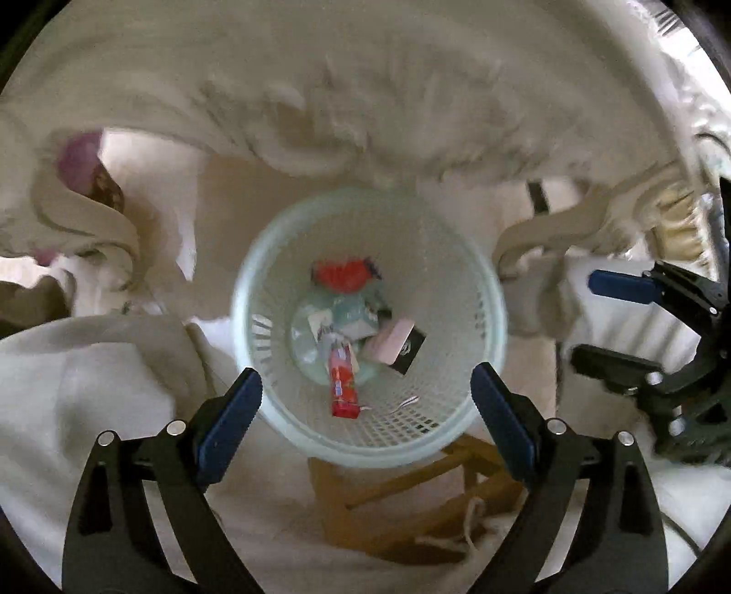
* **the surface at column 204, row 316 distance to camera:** 398mm
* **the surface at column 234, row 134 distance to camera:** 139mm
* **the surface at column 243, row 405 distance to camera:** 89mm
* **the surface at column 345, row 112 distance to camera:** 131mm
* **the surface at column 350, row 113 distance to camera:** 132mm
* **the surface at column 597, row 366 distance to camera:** 97mm
